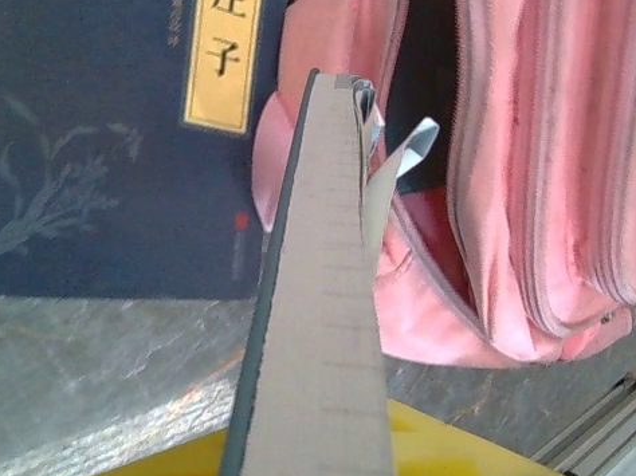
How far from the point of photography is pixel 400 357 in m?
0.318

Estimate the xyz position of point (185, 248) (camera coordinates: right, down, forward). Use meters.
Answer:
(-0.059, 0.005, 0.234)

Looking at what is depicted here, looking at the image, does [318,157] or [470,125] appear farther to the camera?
[470,125]

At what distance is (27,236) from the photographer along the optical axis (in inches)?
7.66

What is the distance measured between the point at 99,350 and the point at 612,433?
1.947 ft

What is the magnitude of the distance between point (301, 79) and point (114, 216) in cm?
10.1

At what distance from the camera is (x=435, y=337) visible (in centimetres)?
31.3

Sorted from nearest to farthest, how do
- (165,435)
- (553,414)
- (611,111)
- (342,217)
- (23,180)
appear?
(342,217) → (23,180) → (611,111) → (165,435) → (553,414)

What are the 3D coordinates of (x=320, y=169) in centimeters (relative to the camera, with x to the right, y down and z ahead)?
(0.0, -1.2, 9.3)

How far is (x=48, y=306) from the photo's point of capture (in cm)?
21.3

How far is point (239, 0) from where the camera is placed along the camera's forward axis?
238 mm

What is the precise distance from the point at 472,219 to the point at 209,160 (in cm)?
11.7

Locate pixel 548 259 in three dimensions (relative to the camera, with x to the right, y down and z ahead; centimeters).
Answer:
(10.7, 1.0, 24.6)

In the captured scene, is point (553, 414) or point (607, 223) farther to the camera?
point (553, 414)

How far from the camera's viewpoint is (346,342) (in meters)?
0.062

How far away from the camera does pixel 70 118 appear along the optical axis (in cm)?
20.0

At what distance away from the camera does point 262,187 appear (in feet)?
0.790

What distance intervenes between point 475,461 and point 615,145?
0.198 metres

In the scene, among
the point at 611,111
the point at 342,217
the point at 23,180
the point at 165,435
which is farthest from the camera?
the point at 165,435

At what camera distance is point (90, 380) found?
226 mm

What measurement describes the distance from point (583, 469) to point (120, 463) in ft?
1.665

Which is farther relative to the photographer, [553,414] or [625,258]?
[553,414]

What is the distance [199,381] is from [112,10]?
0.563ft
